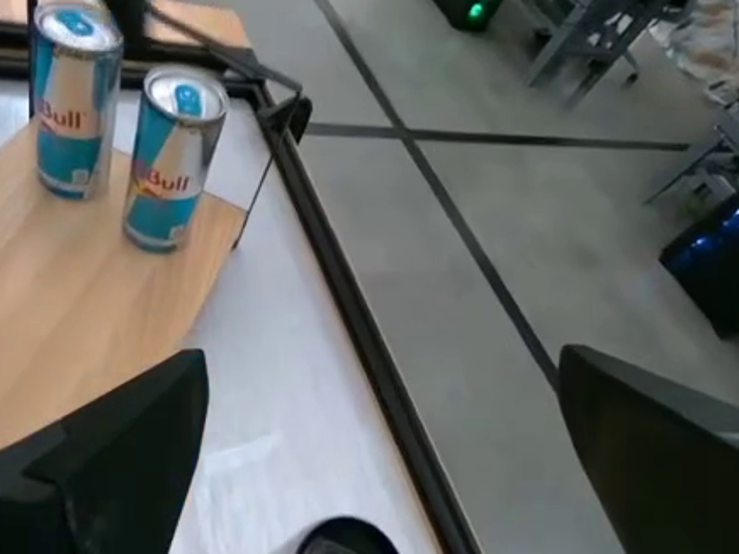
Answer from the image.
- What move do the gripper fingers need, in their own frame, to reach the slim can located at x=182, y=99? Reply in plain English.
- 0.099 metres to the left, 0.047 metres up and 0.263 metres forward to reach the slim can located at x=182, y=99.
